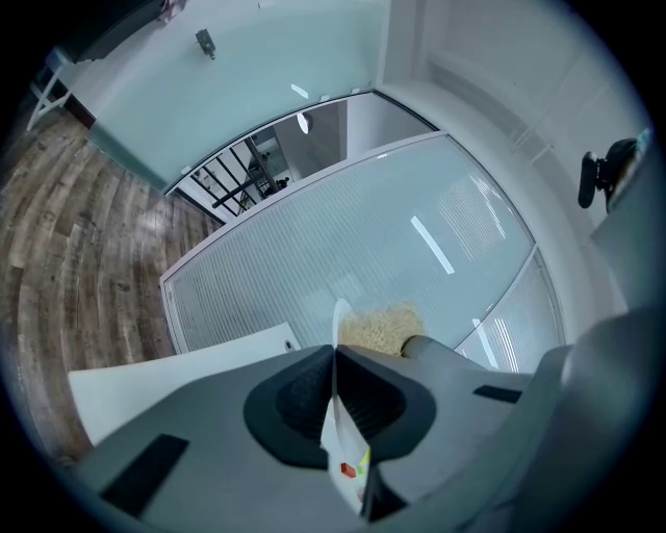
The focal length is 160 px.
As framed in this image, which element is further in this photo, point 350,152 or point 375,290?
point 350,152

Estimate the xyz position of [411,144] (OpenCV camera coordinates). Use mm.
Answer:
(541, -795, 840)

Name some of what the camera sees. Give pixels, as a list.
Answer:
- plate (342, 457)

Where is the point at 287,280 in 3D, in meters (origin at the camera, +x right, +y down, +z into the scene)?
(-0.190, 0.081, 0.670)

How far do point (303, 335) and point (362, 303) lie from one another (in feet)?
0.920

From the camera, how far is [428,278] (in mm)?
634

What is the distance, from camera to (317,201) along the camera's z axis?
757 millimetres

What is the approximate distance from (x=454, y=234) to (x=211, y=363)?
0.995 meters

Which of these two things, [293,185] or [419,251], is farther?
[293,185]

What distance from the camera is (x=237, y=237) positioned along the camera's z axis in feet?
2.421

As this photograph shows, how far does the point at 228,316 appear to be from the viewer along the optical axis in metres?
0.648

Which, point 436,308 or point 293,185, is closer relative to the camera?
point 436,308

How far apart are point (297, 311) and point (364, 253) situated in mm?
385

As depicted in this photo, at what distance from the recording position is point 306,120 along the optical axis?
2.358m

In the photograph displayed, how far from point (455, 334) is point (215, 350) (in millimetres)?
854

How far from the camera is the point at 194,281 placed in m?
0.700

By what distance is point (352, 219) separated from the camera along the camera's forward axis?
723 mm

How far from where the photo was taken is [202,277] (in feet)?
2.304
